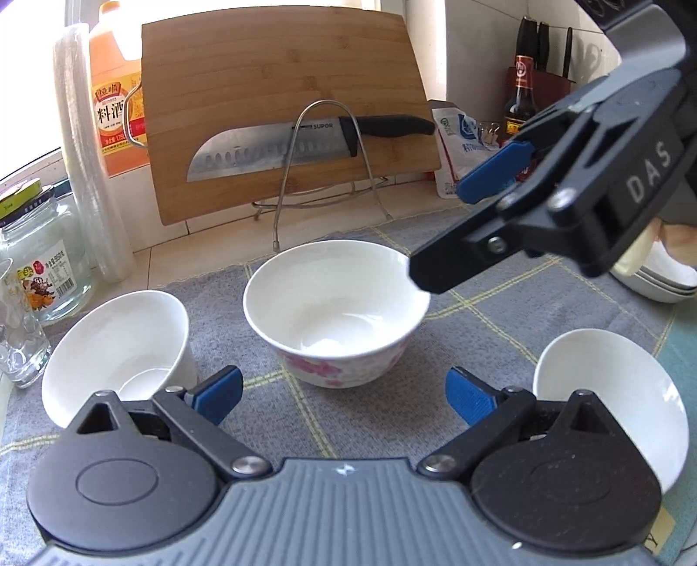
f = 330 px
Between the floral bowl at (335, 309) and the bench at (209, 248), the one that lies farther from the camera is the bench.
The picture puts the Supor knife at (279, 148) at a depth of 31.5cm.
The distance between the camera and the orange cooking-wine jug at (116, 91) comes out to 25.9cm.
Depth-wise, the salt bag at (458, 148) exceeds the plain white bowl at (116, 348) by 24.8cm.
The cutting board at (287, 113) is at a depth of 31.5cm.
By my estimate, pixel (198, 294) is 27.6cm from the camera.
